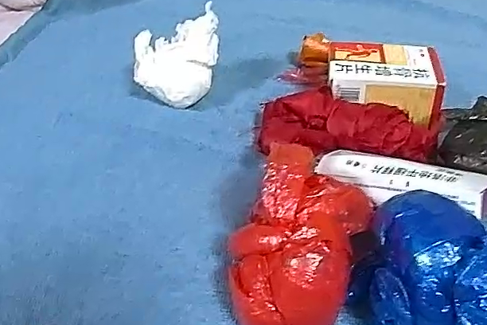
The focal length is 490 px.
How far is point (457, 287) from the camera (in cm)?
19.1
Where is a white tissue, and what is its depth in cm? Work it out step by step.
Position in the image: (176, 68)
Edge pixels: (134, 54), (217, 54)
Size in pixels = 217 - 134 = 83 px
Actual size ≈ 5.9 cm
Depth = focal length · actual size / size in pixels = 490 · 5.9 / 83 = 34.8 cm
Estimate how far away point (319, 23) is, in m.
0.467
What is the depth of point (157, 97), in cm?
33.6
